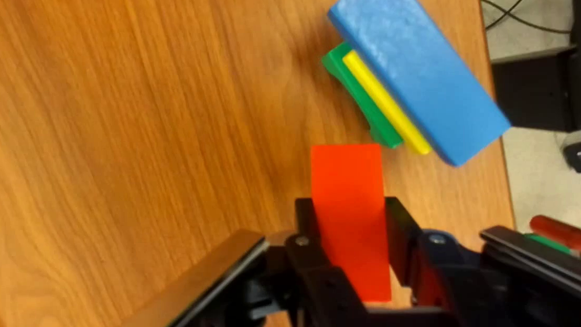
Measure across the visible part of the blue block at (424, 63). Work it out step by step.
Physical size ~ 3.1 cm
Opposite edges: (388, 91), (449, 44)
Apparent size = sqrt((449 - 388)**2 + (91 - 44)**2) = 77 px
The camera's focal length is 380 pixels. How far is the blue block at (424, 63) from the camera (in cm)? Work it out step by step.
Depth = focal length * physical size / apparent size = 380 * 3.1 / 77 = 15.3 cm
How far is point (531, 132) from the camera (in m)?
0.934
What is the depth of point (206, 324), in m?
0.092
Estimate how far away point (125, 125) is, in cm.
22.4
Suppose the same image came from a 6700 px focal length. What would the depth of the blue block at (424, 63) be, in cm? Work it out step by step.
Depth = focal length * physical size / apparent size = 6700 * 3.1 / 77 = 269.7 cm
